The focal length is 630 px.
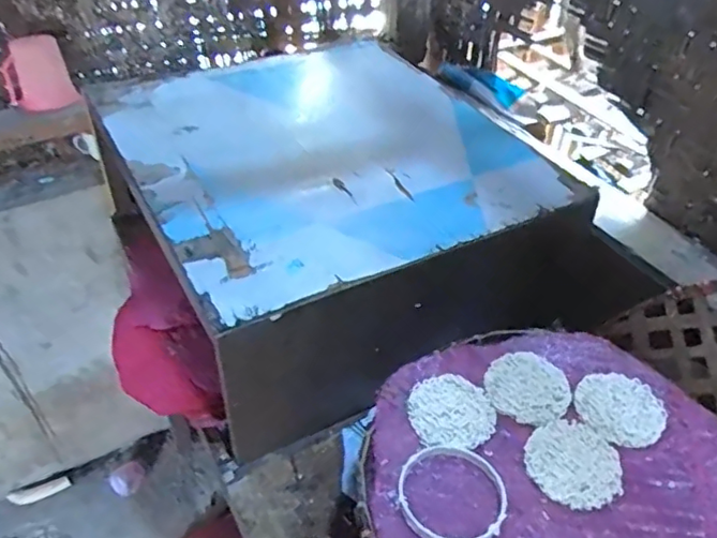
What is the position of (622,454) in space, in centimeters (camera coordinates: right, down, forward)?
(23.4, 16.5, 55.0)

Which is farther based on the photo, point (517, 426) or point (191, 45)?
point (191, 45)

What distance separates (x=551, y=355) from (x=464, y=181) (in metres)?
0.295

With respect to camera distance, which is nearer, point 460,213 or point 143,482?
point 460,213

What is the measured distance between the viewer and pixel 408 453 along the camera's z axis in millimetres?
551

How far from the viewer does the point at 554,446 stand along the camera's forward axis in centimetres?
55.2

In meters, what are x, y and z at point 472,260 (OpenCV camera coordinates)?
(0.134, -0.009, 0.734)

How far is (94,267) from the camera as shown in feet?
4.276

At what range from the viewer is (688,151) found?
3.092 ft

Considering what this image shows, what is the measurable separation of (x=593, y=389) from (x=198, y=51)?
3.436 feet

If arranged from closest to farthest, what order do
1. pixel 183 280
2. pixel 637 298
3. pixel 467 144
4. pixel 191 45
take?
pixel 183 280, pixel 637 298, pixel 467 144, pixel 191 45

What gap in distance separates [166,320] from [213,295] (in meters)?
0.299

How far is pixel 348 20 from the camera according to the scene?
1395mm

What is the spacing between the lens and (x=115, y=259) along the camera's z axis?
1317 millimetres

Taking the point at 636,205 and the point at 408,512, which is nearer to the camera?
the point at 408,512

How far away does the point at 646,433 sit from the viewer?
566 mm

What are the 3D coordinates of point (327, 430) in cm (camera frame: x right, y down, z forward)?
(-4.0, 20.7, 80.4)

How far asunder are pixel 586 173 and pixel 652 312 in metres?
0.446

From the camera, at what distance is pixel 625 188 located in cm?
109.1

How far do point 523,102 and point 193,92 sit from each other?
2.178 ft

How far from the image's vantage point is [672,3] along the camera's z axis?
0.883 metres

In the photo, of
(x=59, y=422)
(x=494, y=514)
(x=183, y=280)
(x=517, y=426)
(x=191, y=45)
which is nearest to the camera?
(x=494, y=514)

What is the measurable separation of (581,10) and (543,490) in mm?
836
